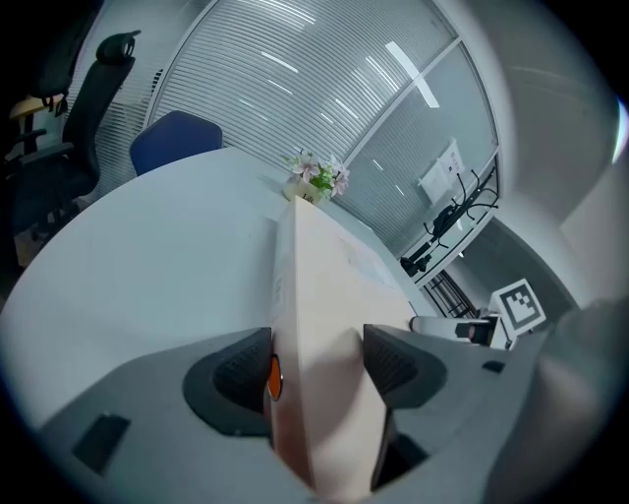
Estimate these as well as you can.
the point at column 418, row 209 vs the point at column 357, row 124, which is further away The point at column 418, row 209.
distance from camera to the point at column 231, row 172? 34.1 cm.
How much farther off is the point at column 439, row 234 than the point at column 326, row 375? 78.8 cm.
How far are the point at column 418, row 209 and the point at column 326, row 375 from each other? 133.7 cm.
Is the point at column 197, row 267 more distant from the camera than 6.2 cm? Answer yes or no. Yes.
